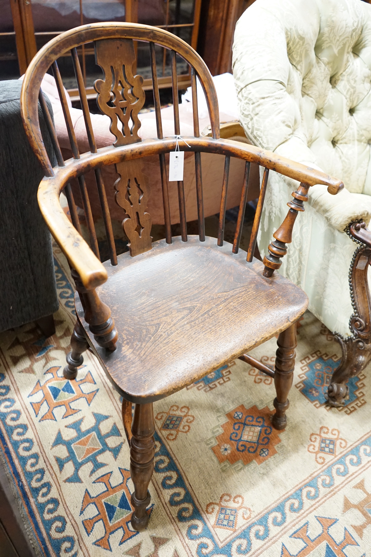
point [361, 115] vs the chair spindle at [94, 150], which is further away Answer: point [361, 115]
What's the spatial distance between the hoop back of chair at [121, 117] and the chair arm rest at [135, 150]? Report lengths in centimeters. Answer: 7.0cm
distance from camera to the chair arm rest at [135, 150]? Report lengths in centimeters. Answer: 112.8cm
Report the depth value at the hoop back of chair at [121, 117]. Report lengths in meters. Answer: 1.111m
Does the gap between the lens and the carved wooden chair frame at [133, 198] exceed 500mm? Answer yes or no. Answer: yes
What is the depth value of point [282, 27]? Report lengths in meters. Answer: 1.325m
